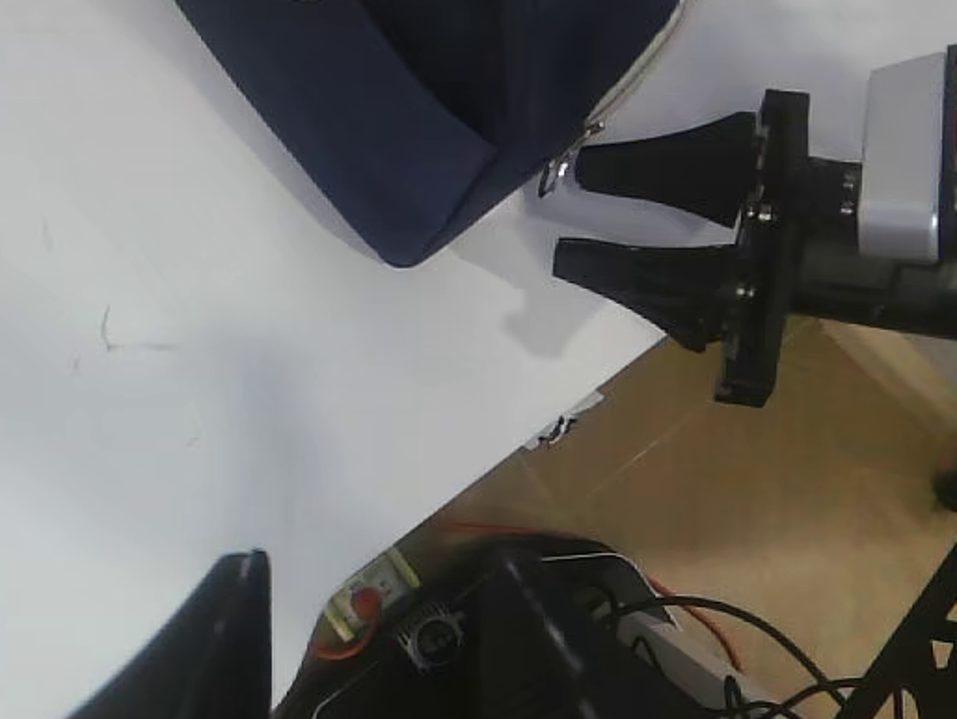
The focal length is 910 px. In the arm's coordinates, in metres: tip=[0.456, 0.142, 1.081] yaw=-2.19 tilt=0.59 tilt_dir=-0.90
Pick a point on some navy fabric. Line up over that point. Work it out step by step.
Navy fabric: at (423, 90)
Where the gripper would land: (246, 578)
Offset right in the image ≈ 0.049 m
Offset up in the image ≈ 0.172 m
Image right, in the arm's axes = (cos(yaw), sin(yaw)) = (cos(-2.19), sin(-2.19)) = (-0.580, -0.814)
Image up, in the arm's axes = (-sin(yaw), cos(yaw)) = (0.814, -0.580)
Move = offset right × image right + offset up × image up = 0.049 × (-0.580, -0.814) + 0.172 × (0.814, -0.580) = (0.112, -0.140) m
New position = tip + move = (0.456, 0.142) + (0.112, -0.140) = (0.568, 0.002) m
Length of the move = √(0.112² + (-0.140)²) = 0.179 m
Lined up before the move (within 0.02 m)? 0.179 ≥ 0.02, so no
